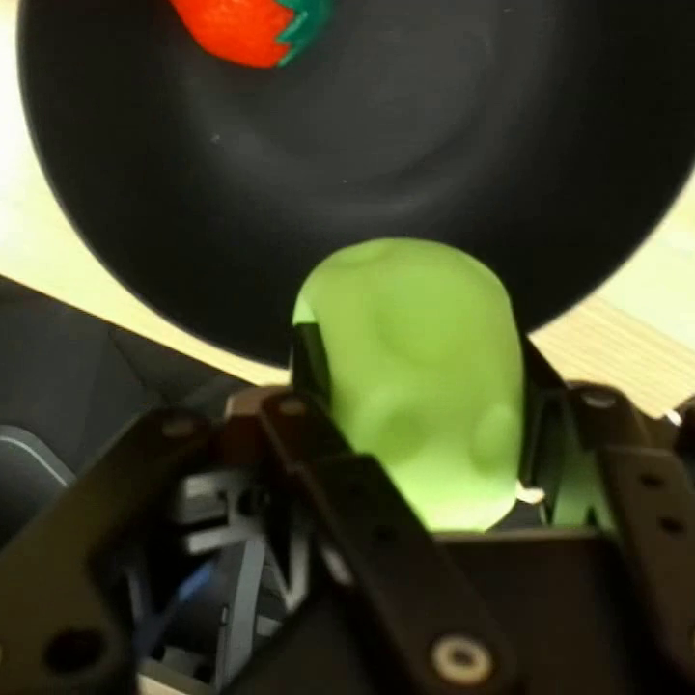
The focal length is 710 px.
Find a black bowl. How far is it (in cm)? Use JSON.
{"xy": [479, 124], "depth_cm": 23.2}
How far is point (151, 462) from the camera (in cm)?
10.7
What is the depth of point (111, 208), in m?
0.21
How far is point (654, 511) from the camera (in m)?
0.09
